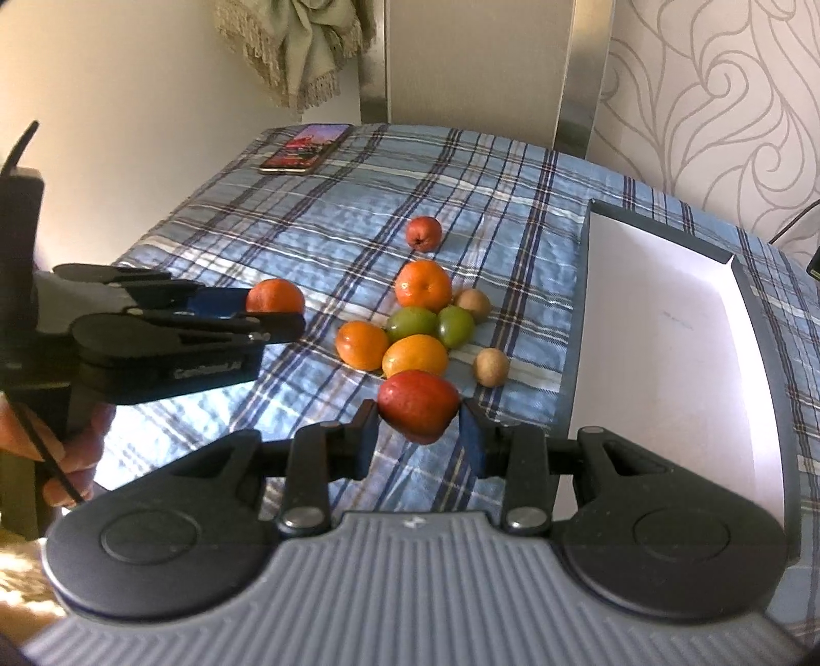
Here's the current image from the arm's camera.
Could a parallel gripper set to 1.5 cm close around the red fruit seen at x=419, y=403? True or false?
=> False
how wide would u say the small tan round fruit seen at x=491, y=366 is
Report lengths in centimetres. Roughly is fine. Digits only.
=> 2
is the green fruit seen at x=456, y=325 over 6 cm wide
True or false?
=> False
